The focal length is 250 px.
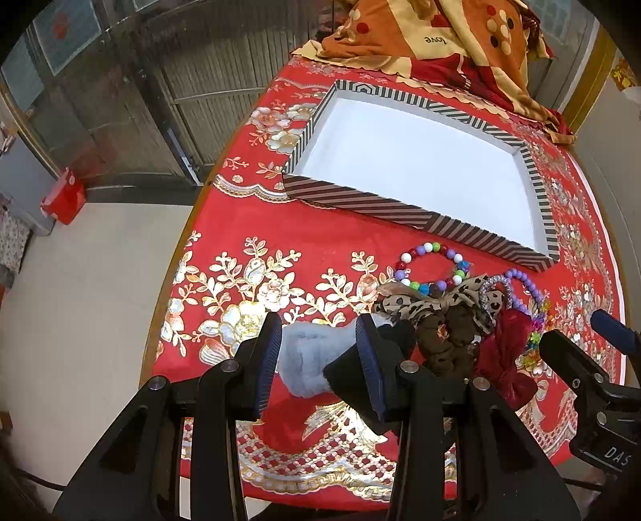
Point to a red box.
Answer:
(62, 196)

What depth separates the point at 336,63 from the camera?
0.401m

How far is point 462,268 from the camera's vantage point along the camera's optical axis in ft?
0.671

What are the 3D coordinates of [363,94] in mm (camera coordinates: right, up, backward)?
(72, 259, -313)

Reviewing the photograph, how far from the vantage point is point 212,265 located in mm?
221

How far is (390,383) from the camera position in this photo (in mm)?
72

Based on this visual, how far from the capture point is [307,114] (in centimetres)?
32.0

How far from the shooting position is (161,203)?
1.264 metres

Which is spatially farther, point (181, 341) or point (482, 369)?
point (181, 341)

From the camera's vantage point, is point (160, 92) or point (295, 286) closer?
point (295, 286)

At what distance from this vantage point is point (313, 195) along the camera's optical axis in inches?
9.33

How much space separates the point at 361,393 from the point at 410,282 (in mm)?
118

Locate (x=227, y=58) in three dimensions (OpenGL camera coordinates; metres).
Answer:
(-0.319, 0.726, -0.613)

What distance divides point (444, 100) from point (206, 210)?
462 mm

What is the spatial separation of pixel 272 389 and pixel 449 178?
0.989 ft

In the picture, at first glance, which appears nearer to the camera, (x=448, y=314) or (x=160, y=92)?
(x=448, y=314)

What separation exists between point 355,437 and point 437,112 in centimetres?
42.6

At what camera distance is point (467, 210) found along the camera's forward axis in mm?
245
